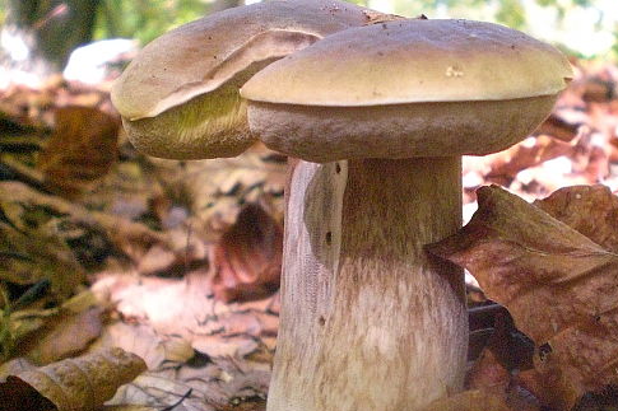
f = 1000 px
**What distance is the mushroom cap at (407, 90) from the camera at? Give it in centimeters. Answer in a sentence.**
From where the picture was taken, the mushroom cap at (407, 90) is about 21.9 cm away.

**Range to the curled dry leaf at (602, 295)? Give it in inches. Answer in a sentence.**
The z-distance from the camera to the curled dry leaf at (602, 295) is 10.2 in.

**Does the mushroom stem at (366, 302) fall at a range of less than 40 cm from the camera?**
Yep.

